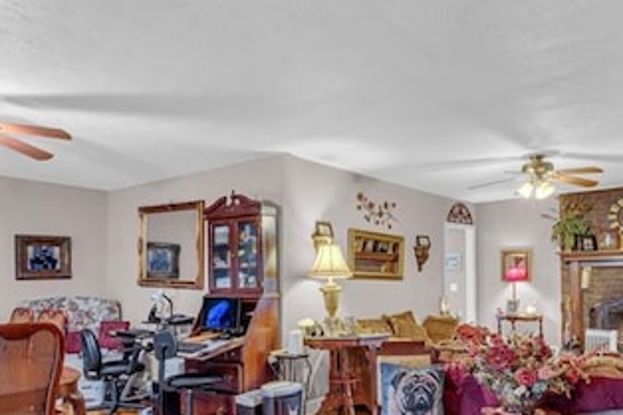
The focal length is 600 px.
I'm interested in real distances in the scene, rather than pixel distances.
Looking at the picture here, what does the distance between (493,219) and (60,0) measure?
6673 mm

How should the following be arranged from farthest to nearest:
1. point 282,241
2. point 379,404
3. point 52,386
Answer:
point 282,241 > point 379,404 > point 52,386

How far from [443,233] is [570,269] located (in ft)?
5.54

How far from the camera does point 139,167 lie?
6.13m

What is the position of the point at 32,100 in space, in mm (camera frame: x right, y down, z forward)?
(-1757, -654, 4102)

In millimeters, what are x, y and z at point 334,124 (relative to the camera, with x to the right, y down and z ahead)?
(185, -599, 4563)

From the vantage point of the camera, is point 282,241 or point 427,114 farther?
point 282,241

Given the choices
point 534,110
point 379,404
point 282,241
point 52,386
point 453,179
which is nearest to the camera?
point 52,386

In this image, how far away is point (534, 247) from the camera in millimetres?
7885

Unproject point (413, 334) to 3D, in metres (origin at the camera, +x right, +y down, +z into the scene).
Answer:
(1.06, 1.31, 5.95)

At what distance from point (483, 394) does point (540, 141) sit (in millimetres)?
2536

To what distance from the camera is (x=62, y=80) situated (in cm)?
376

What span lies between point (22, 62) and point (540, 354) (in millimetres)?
3133

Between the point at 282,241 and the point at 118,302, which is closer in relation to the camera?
the point at 282,241

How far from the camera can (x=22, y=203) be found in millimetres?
6590

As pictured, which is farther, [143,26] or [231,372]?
[231,372]

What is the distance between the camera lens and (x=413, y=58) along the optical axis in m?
3.37

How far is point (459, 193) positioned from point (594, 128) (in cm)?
312

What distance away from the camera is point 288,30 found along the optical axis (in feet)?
10.2

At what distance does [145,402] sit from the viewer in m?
5.64

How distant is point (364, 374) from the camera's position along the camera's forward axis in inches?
210

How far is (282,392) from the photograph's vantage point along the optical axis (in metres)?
4.47

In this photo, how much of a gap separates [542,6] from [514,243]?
576cm
